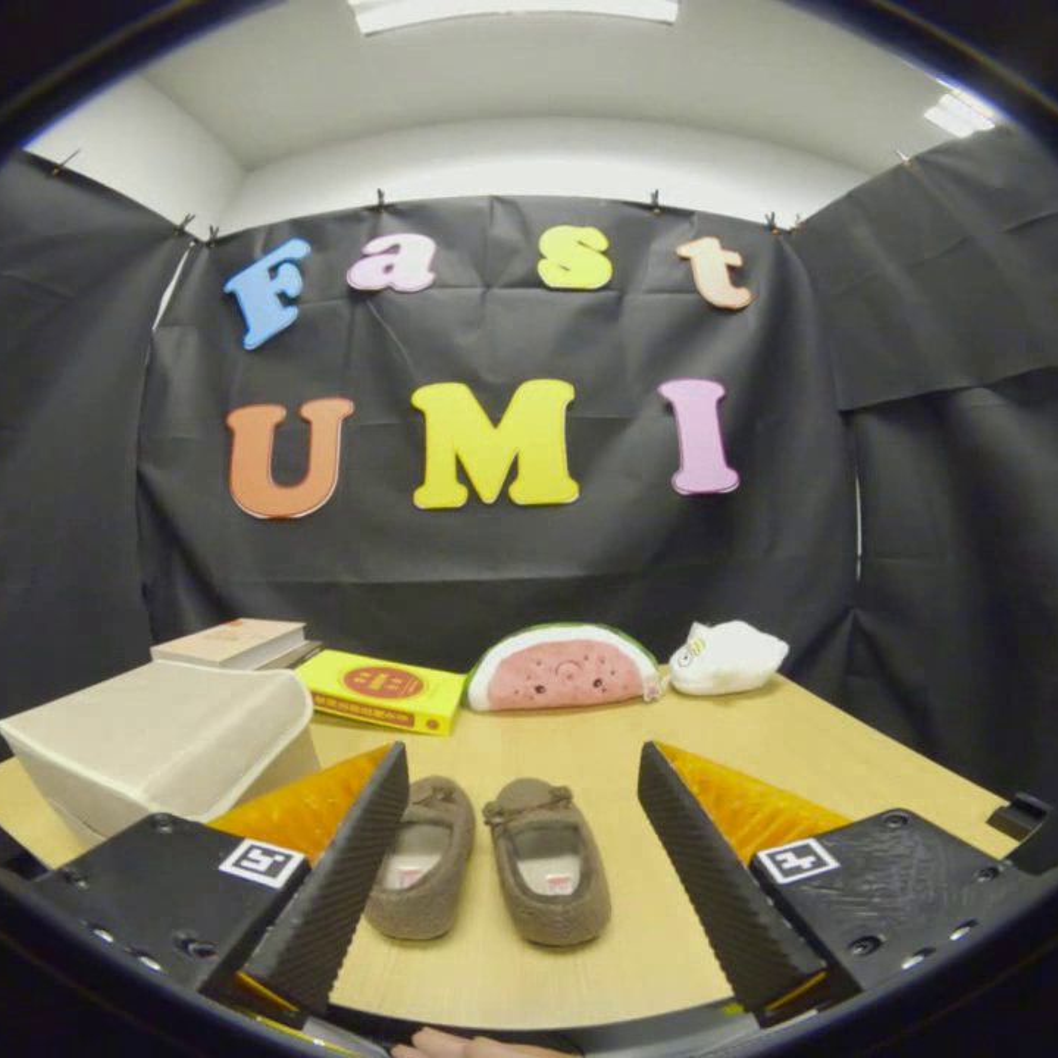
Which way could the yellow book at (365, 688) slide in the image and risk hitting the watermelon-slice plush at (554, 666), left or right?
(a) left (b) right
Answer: b
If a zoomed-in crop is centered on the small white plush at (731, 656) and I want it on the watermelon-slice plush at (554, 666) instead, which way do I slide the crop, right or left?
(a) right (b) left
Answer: b
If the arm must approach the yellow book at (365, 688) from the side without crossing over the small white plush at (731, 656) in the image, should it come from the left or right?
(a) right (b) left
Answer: b
